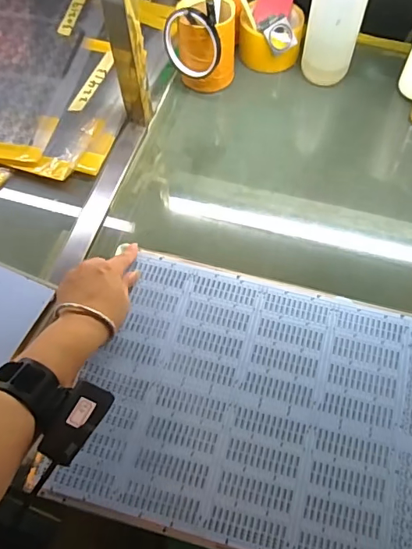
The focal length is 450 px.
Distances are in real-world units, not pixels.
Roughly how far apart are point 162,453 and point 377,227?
0.391 meters

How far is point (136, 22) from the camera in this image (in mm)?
556

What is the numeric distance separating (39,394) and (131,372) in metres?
0.129

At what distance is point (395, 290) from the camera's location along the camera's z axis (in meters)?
0.557

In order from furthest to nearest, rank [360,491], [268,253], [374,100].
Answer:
1. [374,100]
2. [268,253]
3. [360,491]

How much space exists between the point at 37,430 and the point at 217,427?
0.182 m

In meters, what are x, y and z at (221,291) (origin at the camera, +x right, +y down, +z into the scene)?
(0.020, 0.021, 0.547)

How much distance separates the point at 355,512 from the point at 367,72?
62.4cm

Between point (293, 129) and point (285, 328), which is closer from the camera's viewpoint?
point (285, 328)

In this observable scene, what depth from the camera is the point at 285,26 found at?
67.9 centimetres

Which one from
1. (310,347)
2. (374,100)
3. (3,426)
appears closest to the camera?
(3,426)

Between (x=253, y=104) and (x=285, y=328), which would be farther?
(x=253, y=104)

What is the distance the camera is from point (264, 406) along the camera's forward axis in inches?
18.94

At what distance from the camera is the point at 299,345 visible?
515 mm

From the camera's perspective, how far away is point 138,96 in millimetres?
636

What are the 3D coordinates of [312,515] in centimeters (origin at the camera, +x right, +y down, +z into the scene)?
(10.5, 23.9, 42.9)

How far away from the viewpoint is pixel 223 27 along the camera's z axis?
656mm

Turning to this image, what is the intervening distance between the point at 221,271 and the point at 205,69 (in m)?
0.303

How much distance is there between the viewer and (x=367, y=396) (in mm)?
485

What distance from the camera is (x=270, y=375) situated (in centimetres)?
49.8

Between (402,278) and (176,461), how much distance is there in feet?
1.136

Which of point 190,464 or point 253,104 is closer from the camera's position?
point 190,464

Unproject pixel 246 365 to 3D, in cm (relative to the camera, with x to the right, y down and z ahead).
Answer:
(4.6, 10.3, 50.4)
